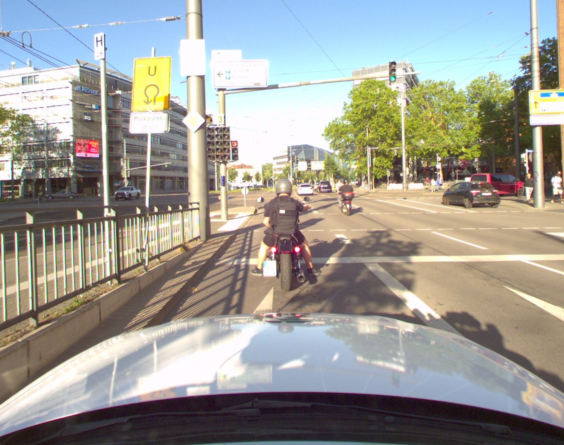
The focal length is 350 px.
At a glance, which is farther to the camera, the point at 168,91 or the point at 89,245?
the point at 168,91

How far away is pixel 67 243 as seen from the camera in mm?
3315

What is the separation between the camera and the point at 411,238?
9.62 m

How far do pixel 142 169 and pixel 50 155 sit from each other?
18401 mm

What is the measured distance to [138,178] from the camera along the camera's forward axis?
253ft

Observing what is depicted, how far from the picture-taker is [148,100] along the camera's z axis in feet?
17.5

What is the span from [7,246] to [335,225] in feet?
34.9

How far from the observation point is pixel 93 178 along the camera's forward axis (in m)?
73.0

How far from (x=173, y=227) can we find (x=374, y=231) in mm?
6614

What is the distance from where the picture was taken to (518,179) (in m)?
28.5

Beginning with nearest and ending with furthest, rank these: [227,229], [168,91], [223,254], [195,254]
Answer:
[168,91], [195,254], [223,254], [227,229]

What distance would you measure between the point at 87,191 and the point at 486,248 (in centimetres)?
7890

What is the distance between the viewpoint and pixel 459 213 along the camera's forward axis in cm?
1673

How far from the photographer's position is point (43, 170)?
65.0 m

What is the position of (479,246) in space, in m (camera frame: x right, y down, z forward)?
(4.50, 0.52, 8.10)

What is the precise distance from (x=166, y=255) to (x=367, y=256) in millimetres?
3955

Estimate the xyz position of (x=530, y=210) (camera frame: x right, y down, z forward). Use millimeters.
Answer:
(12228, -627, 17283)

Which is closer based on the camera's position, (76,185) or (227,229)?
(227,229)

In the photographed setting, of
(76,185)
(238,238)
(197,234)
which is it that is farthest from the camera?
(76,185)

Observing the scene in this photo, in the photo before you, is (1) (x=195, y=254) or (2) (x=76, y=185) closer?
(1) (x=195, y=254)

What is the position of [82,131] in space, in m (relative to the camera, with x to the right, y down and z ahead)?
(-37.52, -16.89, 62.95)

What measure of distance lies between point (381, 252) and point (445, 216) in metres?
8.83

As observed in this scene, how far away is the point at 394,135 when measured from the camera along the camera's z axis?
59520 millimetres
